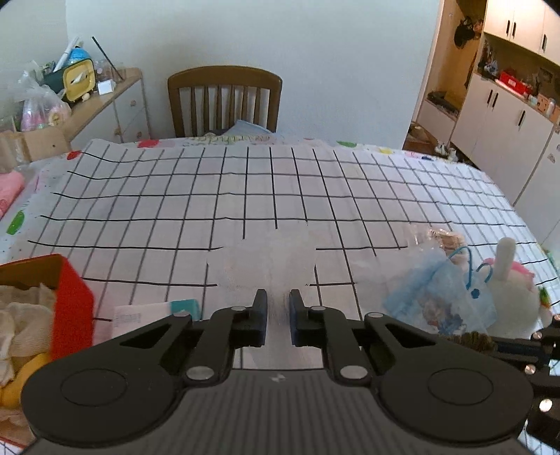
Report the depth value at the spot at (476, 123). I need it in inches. 68.0 inches
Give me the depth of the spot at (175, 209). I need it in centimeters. 32.6 centimeters
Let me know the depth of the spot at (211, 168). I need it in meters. 0.390 meters
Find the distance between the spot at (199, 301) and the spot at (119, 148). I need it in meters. 0.356 meters
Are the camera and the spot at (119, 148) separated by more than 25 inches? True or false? False
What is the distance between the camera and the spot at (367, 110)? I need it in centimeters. 110.4 centimeters
